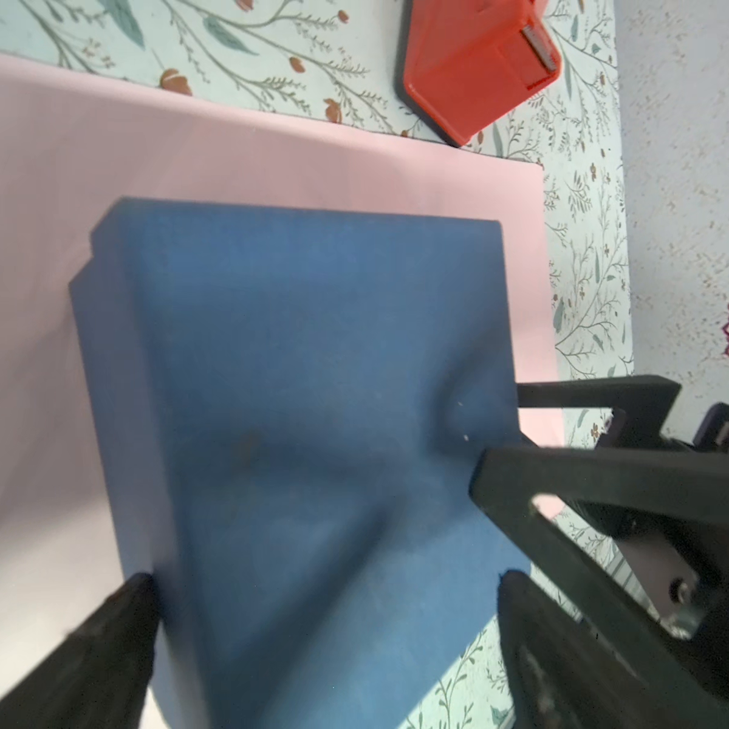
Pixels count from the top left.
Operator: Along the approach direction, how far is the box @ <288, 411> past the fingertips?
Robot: approx. 14 millimeters
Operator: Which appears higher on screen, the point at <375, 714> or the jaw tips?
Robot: the jaw tips
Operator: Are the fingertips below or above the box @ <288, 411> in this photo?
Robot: below
